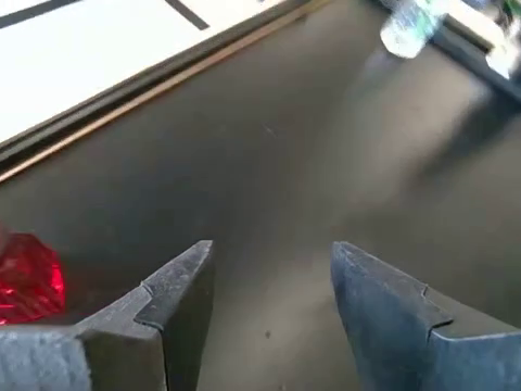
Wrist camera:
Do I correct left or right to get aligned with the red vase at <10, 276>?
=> left
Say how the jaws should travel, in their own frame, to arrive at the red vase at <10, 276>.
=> 169 mm to the left, 74 mm down and 106 mm forward
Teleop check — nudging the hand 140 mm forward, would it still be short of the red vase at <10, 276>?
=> No
